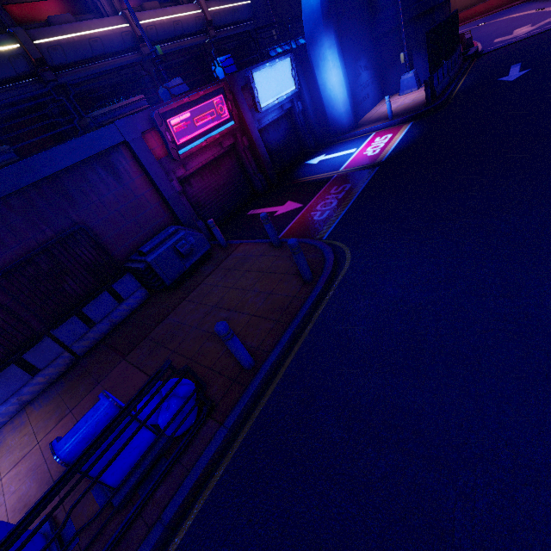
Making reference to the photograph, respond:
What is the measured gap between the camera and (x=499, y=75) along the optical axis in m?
13.0

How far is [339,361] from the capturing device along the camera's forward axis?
14.6 ft

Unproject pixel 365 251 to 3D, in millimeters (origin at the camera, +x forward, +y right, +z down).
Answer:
(6477, 2115, -557)

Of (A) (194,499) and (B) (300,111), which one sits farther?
(B) (300,111)

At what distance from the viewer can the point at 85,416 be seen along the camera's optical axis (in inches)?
149

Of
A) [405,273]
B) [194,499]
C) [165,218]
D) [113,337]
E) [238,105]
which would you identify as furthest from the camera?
[238,105]

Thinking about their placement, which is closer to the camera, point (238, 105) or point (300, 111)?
point (238, 105)

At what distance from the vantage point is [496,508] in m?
2.56

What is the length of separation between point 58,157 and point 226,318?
6290 millimetres

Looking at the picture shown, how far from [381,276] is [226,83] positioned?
996cm

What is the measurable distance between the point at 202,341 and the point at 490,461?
4.97 m

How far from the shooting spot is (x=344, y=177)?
10.8 m

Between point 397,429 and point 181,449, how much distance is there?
3059 millimetres

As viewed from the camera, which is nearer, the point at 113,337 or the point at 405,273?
the point at 405,273

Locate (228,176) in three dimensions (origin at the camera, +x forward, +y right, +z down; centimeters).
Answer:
(1262, -215, -455)

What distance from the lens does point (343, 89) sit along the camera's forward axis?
47.5 ft

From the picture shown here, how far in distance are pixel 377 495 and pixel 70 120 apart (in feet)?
55.0

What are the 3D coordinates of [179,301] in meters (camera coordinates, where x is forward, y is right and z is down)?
(7.87, -2.74, 0.75)

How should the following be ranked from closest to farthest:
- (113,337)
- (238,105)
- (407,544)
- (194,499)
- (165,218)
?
(407,544) < (194,499) < (113,337) < (165,218) < (238,105)

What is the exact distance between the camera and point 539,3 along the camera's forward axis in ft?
82.2

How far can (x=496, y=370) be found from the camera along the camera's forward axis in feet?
11.3

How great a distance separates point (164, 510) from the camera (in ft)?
11.7

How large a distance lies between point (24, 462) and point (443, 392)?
24.6 ft
